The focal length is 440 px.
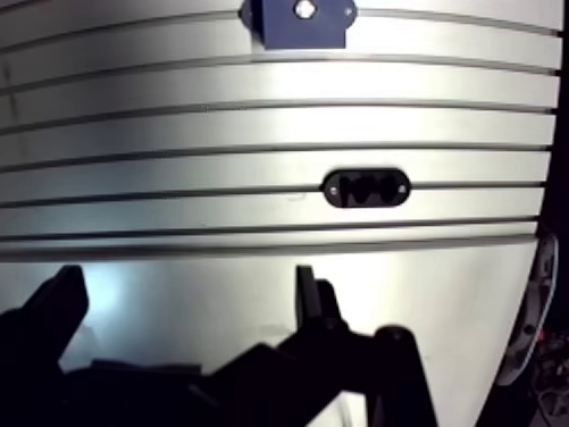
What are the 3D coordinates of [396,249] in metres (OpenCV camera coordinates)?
(0.140, 0.044, 0.531)

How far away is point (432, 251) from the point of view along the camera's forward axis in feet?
1.741

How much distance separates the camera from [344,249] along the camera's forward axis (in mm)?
532

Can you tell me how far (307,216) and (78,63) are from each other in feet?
1.052

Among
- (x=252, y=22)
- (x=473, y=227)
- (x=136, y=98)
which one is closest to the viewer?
(x=252, y=22)

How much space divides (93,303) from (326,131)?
0.381m

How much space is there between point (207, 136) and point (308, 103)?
0.383 ft

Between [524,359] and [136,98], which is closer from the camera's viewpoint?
[136,98]

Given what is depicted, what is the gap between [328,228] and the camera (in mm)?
527

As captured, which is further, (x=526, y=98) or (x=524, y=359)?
(x=524, y=359)

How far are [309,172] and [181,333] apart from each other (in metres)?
0.282

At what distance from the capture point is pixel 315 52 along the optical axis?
441 millimetres

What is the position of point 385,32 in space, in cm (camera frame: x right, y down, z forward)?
(10.9, -19.4, 42.9)

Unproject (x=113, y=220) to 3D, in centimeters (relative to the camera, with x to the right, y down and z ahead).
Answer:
(-21.2, 0.8, 51.0)

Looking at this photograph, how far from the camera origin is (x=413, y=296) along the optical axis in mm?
562

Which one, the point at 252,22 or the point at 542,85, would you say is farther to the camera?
the point at 542,85

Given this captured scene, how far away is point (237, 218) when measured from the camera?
1.688 ft

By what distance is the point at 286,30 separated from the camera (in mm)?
361

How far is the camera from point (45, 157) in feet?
1.545

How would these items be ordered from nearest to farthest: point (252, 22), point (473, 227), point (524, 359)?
1. point (252, 22)
2. point (473, 227)
3. point (524, 359)

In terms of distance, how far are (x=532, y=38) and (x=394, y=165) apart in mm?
237

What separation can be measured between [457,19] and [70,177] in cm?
48.9

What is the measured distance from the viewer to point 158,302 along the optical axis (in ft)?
1.795
